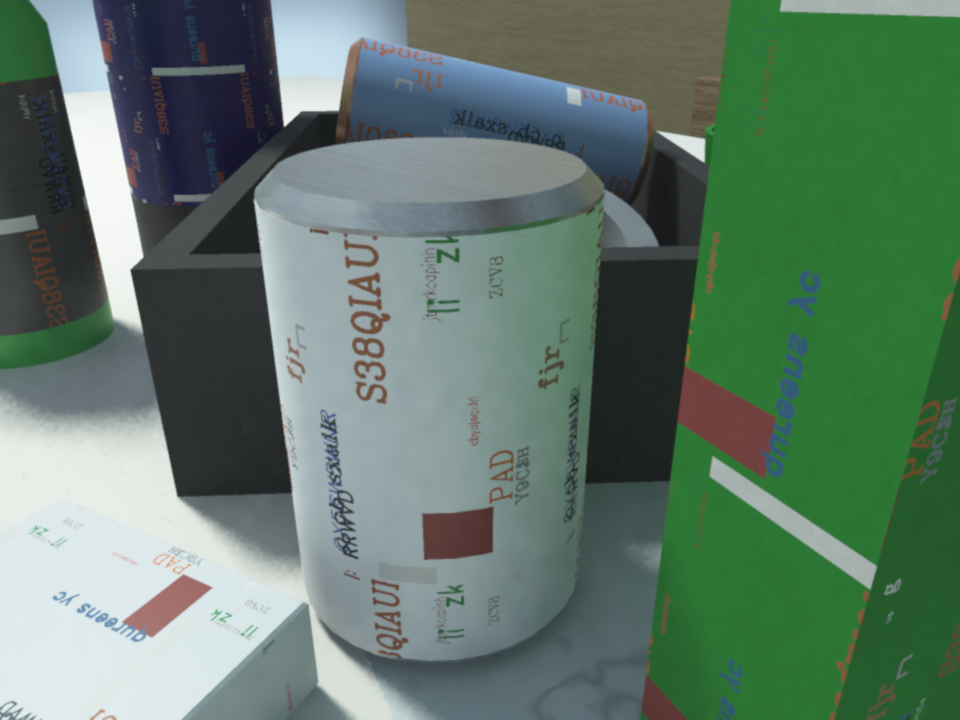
Point (221, 94) lies at roughly 392mm from the camera.
The camera sees the can at (492, 109) at a depth of 320mm.
Behind point (823, 86), at a greater camera distance, sits point (505, 51), by 4717mm.
The segment joining point (737, 19) and the can at (492, 109) has a length of 234mm.
The depth of point (718, 7) is 3708mm.
In this image, the depth of point (566, 57) is roughly 4469mm.
The segment joining point (566, 57) and point (221, 94) has a length of 4428mm.
